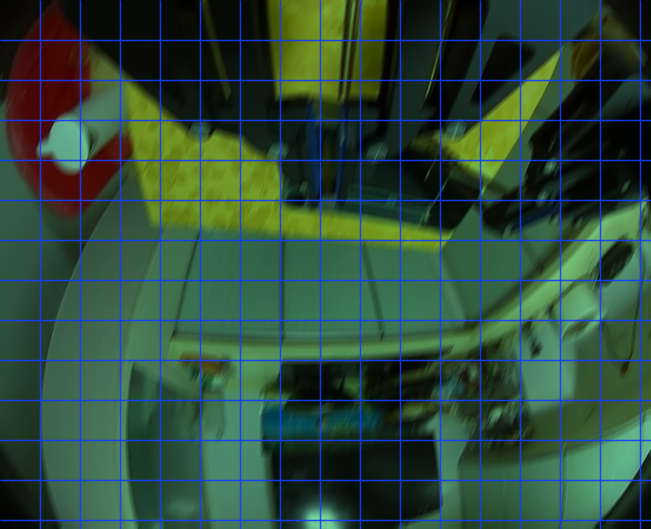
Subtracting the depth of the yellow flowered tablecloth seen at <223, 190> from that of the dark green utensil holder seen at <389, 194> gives -15.8 cm.
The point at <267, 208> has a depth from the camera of 43.5 cm.
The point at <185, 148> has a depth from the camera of 31.4 cm.
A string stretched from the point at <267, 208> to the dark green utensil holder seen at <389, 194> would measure 26.5 cm.
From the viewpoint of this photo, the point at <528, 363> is 90.6 cm away.
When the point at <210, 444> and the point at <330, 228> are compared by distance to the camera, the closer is the point at <330, 228>.
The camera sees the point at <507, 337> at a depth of 97.9 cm.
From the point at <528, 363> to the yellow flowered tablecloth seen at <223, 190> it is 147.3 cm.
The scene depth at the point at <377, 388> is 108.7 cm.
